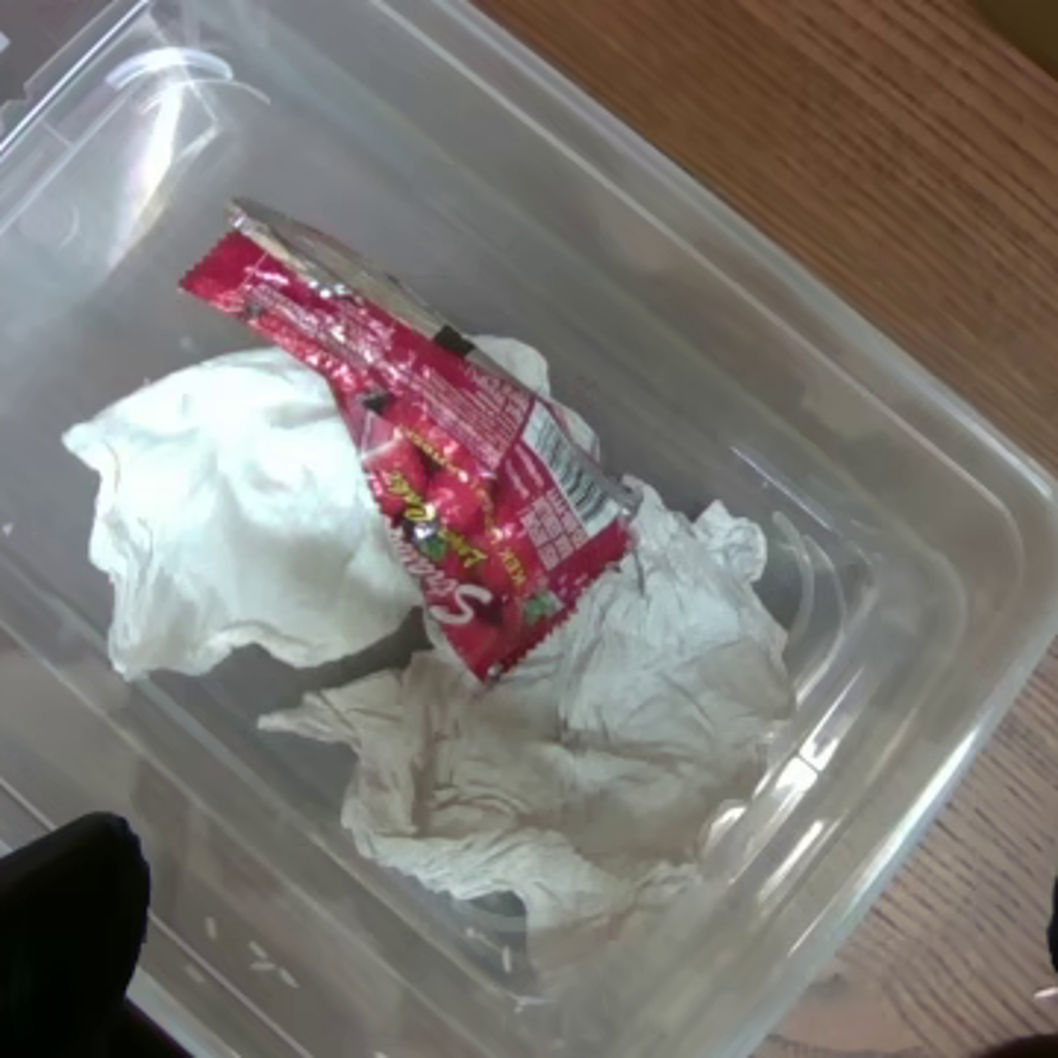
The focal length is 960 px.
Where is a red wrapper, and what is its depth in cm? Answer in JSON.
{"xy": [498, 501], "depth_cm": 24.9}
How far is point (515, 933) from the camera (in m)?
0.27
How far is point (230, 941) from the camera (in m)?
0.28
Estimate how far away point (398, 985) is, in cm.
27.5
